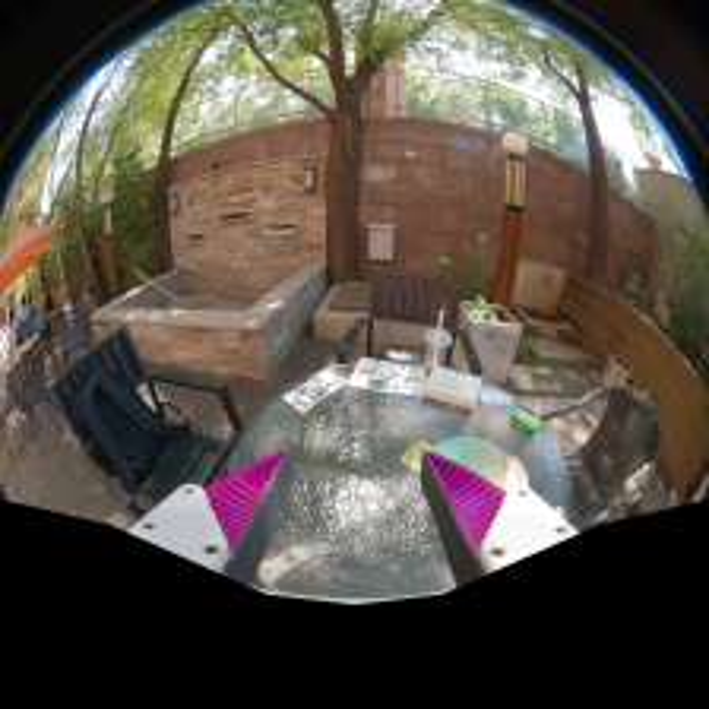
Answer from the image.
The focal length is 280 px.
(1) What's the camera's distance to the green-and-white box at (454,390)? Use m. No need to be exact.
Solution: It's 0.7 metres away.
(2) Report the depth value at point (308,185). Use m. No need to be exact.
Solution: Its depth is about 2.8 metres.
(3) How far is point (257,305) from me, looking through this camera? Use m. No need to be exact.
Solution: Point (257,305) sits about 2.1 metres away.
